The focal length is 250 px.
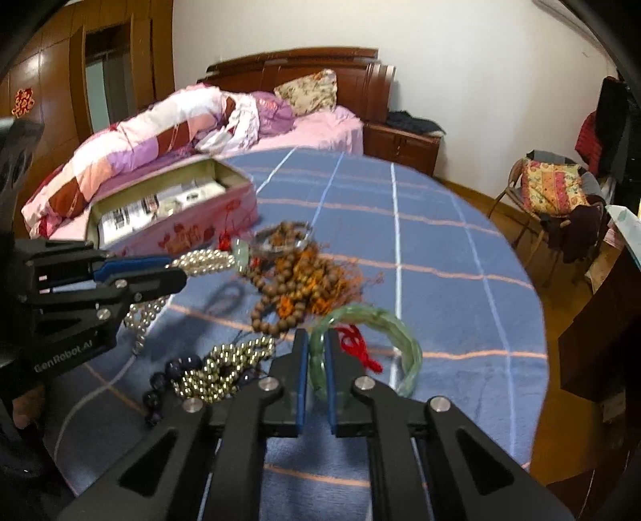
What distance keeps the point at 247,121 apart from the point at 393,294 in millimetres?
1114

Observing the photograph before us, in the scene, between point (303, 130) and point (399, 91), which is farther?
point (399, 91)

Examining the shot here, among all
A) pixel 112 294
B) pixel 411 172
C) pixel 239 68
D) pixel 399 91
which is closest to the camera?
pixel 112 294

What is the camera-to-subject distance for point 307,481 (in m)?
0.094

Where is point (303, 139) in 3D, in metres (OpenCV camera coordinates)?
(-0.045, -0.652, 1.065)

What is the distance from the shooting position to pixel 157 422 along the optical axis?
0.104 metres

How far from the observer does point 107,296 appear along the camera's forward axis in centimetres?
8.7

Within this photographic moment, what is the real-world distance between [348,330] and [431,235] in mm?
166

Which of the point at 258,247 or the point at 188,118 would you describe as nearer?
the point at 258,247

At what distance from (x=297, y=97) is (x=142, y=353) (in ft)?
5.889

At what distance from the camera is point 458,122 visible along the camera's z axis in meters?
1.364

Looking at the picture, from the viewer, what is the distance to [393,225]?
259mm

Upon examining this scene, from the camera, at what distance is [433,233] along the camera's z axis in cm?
24.8

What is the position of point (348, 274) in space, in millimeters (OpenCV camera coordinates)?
(30, 1, 208)

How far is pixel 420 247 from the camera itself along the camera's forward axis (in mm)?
232

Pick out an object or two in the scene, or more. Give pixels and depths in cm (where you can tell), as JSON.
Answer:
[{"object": "green bangle", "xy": [371, 345]}, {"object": "gold beads", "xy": [224, 365], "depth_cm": 13.3}]

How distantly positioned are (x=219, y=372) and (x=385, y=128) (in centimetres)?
172.6

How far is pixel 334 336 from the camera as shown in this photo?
4.33 inches
